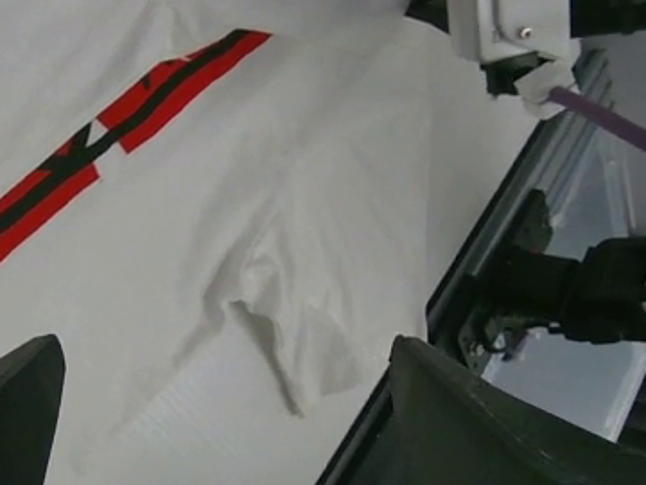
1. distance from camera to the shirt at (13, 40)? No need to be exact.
29 centimetres.
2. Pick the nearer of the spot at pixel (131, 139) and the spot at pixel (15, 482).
The spot at pixel (15, 482).
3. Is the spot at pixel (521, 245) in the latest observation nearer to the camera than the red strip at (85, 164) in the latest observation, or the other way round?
The red strip at (85, 164) in the latest observation.
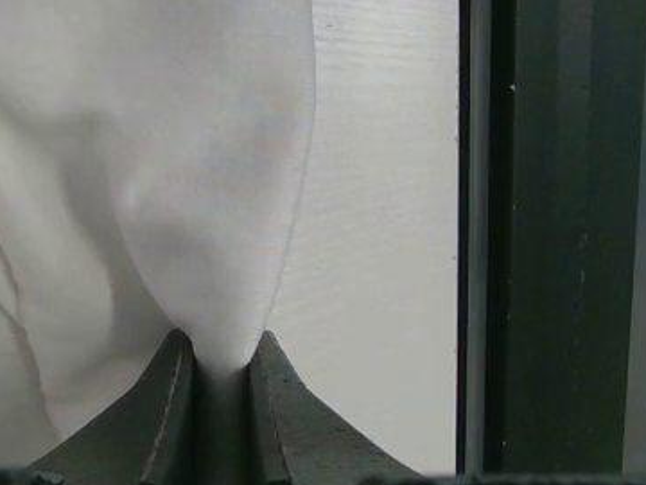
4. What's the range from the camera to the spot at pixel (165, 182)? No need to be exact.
14 centimetres.
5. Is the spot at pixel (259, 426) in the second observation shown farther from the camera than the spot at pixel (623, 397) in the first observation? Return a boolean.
False
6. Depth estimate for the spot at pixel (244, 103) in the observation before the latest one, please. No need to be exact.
40 centimetres.
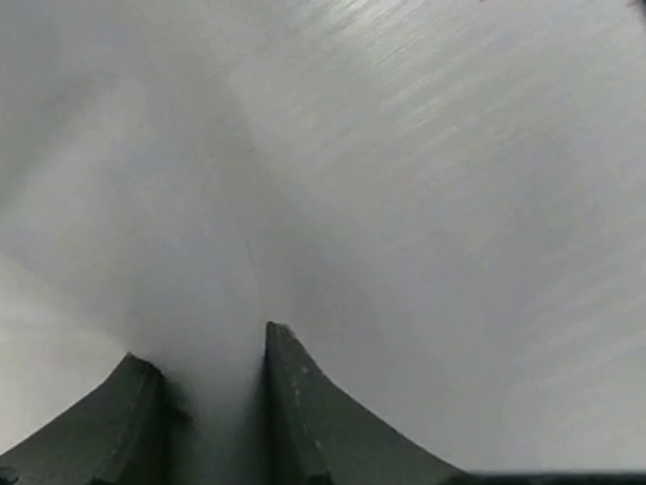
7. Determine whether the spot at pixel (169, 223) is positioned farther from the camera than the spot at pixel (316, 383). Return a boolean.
True
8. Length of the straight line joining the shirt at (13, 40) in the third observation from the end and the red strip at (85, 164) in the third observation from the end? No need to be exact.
6 centimetres.
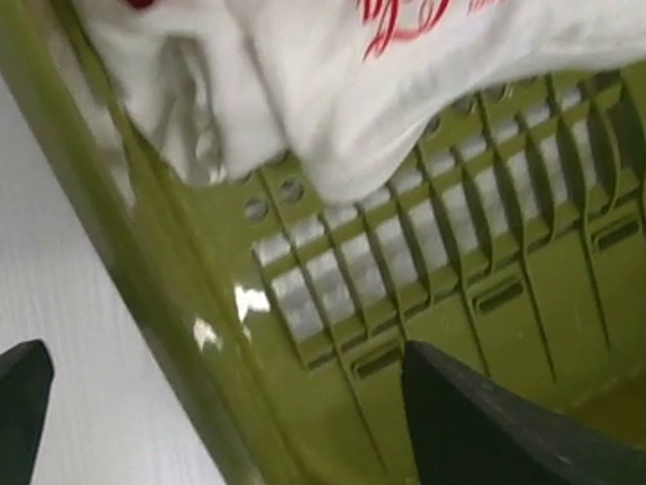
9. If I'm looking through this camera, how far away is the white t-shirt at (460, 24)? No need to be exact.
20 centimetres.
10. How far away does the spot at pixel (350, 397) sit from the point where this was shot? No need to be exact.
32 centimetres.
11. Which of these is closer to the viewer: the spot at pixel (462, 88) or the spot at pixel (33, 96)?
The spot at pixel (33, 96).
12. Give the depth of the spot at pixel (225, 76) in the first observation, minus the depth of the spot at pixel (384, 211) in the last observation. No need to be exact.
9 centimetres.
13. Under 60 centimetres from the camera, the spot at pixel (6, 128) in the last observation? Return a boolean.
True
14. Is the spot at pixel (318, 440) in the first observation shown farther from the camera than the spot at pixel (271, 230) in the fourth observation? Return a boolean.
True
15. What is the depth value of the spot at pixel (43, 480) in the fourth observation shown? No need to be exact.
30 centimetres.
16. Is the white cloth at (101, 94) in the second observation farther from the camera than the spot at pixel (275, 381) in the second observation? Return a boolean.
True
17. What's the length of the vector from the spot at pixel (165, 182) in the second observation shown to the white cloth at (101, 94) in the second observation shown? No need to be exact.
2 centimetres.
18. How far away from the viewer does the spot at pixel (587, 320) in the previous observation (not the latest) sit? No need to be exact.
16 centimetres.
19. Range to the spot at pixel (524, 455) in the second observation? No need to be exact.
33 centimetres.
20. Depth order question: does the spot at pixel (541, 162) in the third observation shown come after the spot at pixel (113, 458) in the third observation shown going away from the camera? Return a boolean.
True
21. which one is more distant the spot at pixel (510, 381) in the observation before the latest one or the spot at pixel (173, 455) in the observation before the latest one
The spot at pixel (510, 381) in the observation before the latest one.
